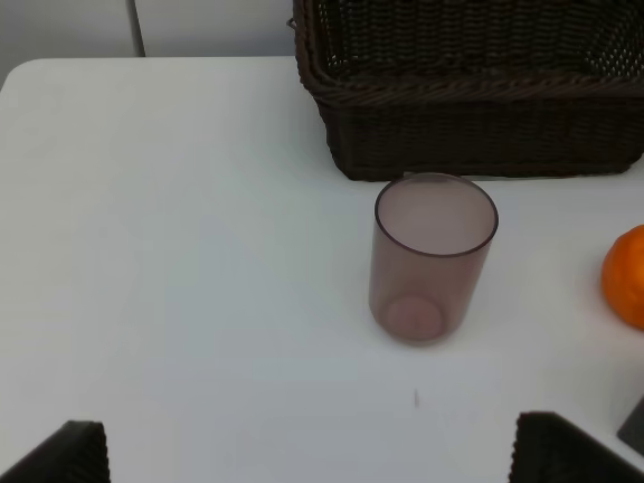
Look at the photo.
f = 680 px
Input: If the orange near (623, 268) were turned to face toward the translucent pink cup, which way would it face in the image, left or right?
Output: left
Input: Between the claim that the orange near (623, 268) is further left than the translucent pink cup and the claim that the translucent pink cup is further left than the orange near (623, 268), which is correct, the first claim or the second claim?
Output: the second claim
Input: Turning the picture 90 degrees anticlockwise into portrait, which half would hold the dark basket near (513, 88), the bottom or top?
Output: top
